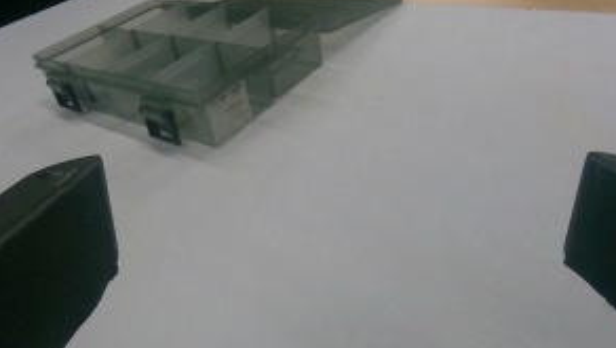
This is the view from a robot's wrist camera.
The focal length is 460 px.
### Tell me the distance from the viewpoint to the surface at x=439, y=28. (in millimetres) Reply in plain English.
As far as I can tell, the surface at x=439, y=28 is 376 millimetres from the camera.

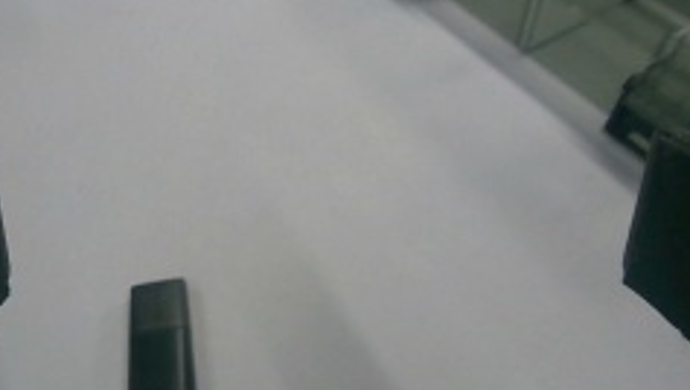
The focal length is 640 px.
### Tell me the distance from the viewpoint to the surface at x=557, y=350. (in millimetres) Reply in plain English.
As far as I can tell, the surface at x=557, y=350 is 174 millimetres from the camera.

